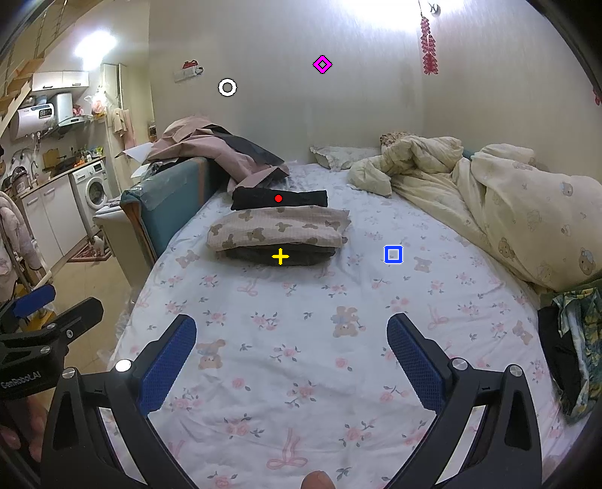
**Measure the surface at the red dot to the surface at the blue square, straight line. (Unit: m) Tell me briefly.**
About 0.354 m, straight-line.

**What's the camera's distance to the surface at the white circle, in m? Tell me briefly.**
Depth: 1.351 m.

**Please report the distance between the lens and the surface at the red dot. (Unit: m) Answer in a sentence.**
It's roughly 0.649 m from the lens.

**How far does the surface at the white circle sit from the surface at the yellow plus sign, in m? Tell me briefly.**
Roughly 1.502 m.

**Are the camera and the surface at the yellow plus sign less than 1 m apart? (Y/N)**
Y

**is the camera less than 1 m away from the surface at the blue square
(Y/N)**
Y

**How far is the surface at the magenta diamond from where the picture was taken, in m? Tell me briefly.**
Roughly 1.280 m.

